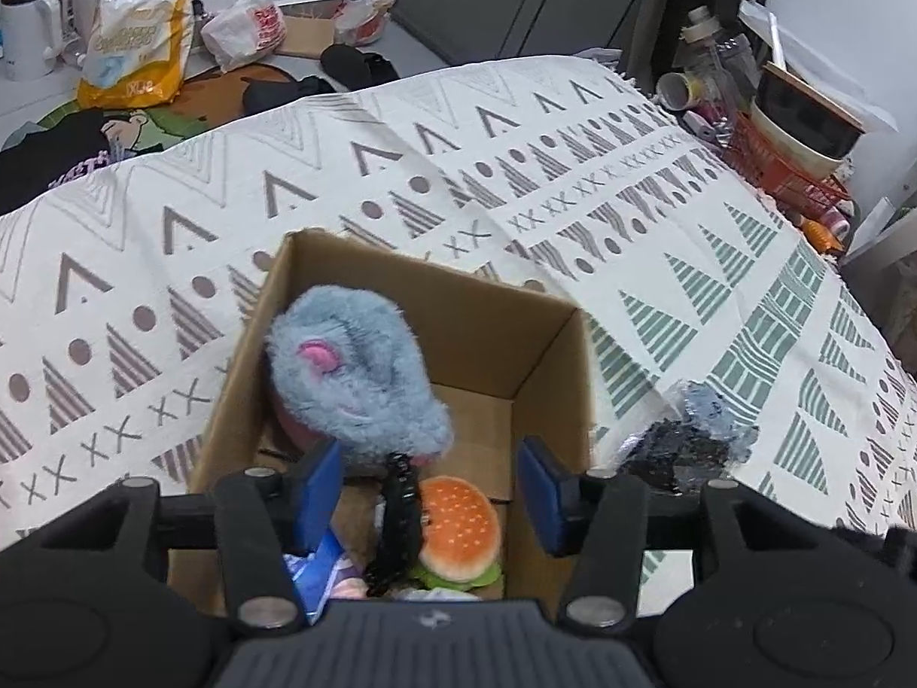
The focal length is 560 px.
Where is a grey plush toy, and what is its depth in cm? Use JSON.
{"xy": [348, 368], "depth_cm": 25.7}
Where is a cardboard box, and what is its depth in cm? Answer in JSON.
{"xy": [507, 354], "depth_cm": 30.7}
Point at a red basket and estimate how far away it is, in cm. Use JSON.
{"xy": [749, 153], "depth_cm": 62.2}
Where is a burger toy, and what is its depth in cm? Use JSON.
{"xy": [461, 531], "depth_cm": 25.0}
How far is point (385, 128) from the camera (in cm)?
44.5
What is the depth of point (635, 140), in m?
0.579
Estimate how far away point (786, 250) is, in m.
0.554
